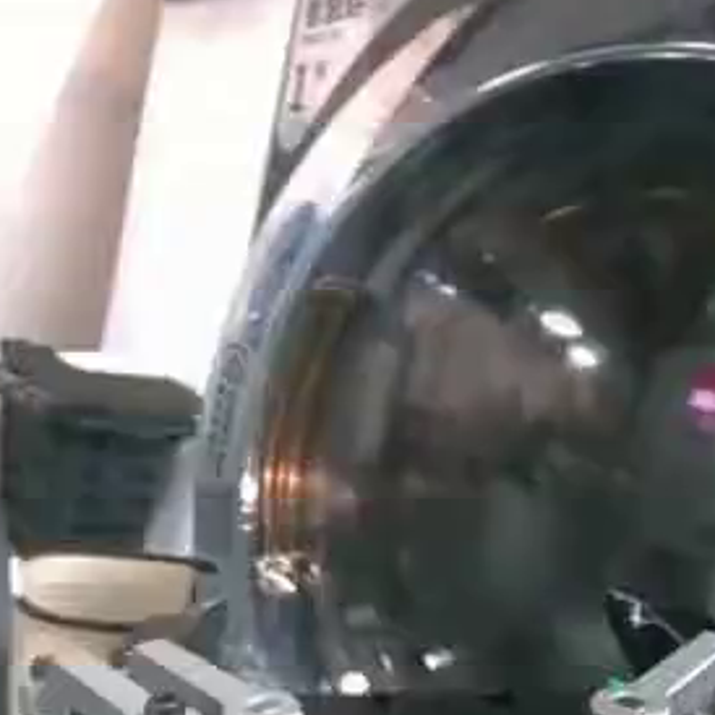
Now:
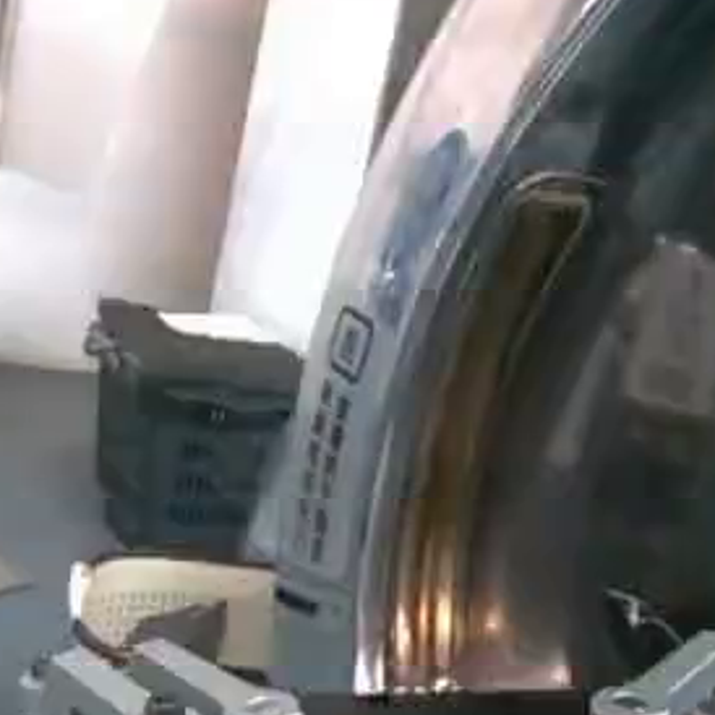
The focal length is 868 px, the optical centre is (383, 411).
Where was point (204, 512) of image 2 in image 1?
[100, 526]
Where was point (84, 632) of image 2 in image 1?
[32, 607]
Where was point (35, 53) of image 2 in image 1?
out of view
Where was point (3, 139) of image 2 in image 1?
out of view
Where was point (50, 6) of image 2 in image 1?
out of view
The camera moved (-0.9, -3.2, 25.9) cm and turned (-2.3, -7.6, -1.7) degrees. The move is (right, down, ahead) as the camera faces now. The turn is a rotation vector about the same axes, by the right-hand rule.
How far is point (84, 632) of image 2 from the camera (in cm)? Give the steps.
Match in image 1: (32, 607)
Lens distortion: small
Without the rotation = (32, 607) rotated by (2.3, 7.6, 1.7) degrees = (157, 555)
Parallax in y = 555 - 632 = -77 px
Pixels from centre = 555 - 411 = 144 px
Depth = (focal length · move down - pixels from centre · move ahead) / parallax = (868 · (-3.2) - 144 · 25.9) / (-77) = (-2777.6 - 3729.6) / (-77) = -6507.2 / (-77) = 84.5 cm
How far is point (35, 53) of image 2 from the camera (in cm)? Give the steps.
Match in image 1: out of view, so can't triangulate
Depth ≈ 132.7 cm
